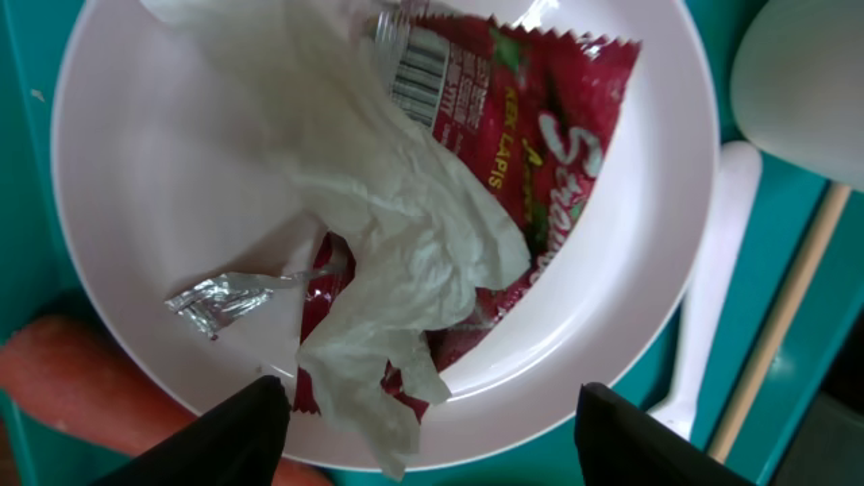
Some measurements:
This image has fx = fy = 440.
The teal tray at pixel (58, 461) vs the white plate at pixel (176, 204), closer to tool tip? It's the white plate that's closer.
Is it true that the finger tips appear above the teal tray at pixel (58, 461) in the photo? Yes.
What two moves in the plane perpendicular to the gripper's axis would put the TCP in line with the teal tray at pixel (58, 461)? Shift 0.140 m to the left and 0.072 m down.
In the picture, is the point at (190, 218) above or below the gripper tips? The point at (190, 218) appears above the gripper tips in the picture.
